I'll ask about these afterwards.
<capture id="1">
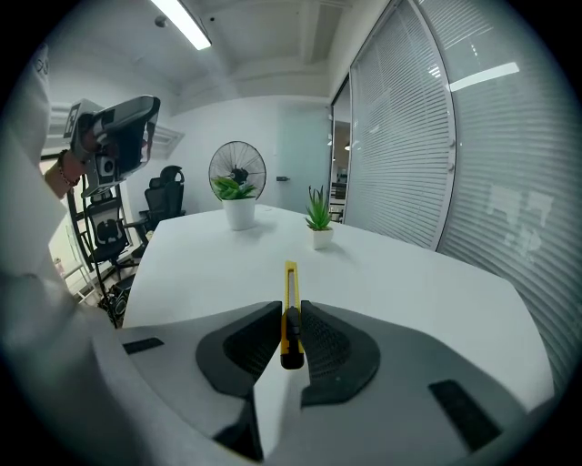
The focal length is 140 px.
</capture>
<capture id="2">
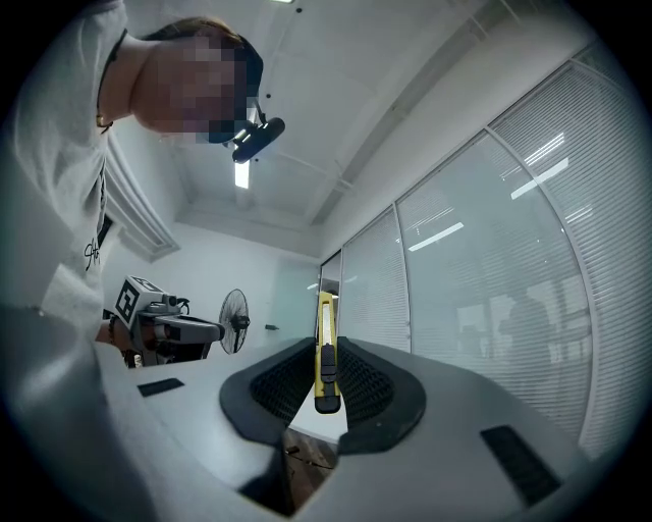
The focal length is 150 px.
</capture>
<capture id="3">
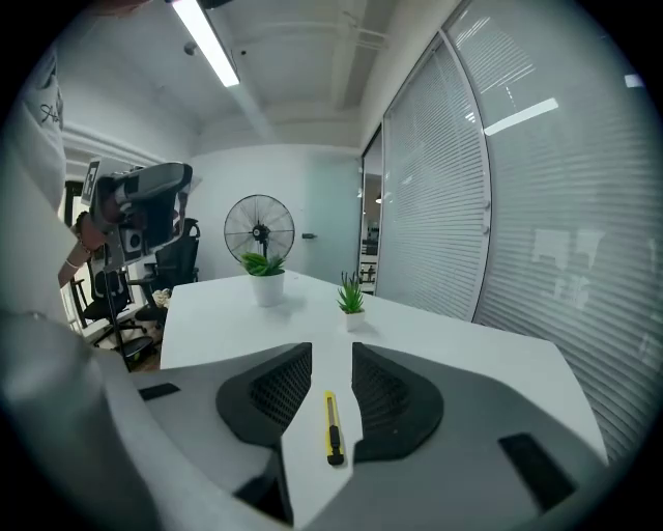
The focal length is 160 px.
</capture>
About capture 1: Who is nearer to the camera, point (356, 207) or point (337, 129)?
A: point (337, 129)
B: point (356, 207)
B: point (356, 207)
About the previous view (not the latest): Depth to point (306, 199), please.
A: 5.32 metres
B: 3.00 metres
B: 3.00 metres
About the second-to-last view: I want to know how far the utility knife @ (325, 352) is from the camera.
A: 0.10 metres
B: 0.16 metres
A: 0.10 metres
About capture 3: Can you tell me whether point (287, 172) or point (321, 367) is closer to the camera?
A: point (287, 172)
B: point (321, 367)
B: point (321, 367)
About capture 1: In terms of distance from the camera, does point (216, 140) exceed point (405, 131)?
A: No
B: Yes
B: Yes
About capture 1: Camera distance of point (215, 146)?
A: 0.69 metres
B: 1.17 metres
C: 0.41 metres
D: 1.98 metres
D: 1.98 metres
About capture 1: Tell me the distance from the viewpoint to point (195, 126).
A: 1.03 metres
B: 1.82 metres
B: 1.82 metres
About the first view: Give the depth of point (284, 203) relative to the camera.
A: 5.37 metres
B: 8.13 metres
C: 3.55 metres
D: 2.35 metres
D: 2.35 metres
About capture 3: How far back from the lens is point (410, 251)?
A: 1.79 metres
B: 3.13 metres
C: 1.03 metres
C: 1.03 metres
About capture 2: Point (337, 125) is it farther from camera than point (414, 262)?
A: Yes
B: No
A: Yes
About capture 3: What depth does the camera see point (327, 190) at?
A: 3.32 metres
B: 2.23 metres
B: 2.23 metres
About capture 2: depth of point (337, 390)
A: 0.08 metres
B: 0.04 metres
A: 0.08 metres
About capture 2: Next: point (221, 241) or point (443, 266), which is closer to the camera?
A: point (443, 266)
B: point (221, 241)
A: point (443, 266)
